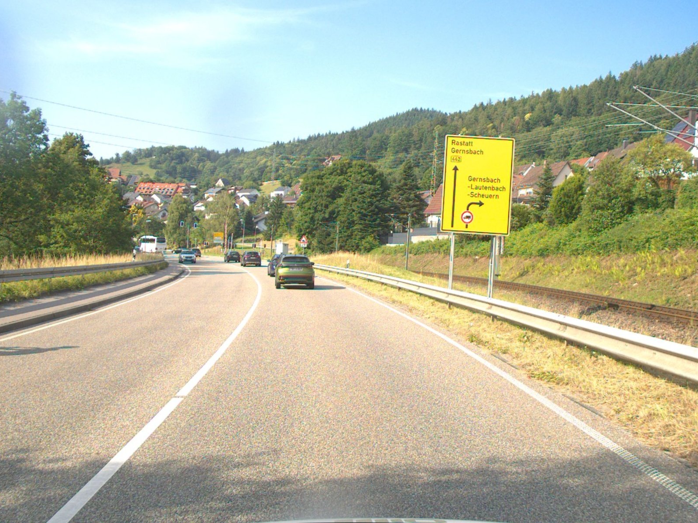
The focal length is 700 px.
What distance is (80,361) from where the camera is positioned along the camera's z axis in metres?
10.3

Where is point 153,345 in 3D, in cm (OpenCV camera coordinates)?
(-332, 136, 1196)

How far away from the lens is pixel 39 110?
4902cm

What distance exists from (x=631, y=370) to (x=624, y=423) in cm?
155

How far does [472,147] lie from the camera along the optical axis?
20520mm

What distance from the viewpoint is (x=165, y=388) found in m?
8.21

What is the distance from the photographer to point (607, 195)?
174 feet

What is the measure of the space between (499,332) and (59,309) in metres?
11.2

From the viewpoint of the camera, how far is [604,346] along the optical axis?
8510 millimetres

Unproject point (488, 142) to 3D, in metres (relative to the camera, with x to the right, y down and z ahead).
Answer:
(4.08, -3.30, 20.48)

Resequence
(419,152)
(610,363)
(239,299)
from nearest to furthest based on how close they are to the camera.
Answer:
1. (610,363)
2. (419,152)
3. (239,299)

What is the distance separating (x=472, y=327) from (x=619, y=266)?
34.9 meters

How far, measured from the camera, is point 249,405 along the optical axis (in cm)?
731

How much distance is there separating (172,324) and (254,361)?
581cm

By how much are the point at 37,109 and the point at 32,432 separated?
158ft

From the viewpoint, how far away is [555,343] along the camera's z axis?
10.4 metres

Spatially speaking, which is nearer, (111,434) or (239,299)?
(111,434)

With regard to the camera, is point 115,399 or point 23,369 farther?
point 23,369

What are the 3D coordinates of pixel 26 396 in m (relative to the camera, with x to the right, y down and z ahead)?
(-3.54, 1.41, 7.76)

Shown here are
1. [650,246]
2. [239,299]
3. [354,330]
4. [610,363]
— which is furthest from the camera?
[650,246]

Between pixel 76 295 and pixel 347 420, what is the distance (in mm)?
17229

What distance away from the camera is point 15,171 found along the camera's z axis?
43178mm

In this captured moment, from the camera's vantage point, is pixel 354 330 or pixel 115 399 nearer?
pixel 115 399
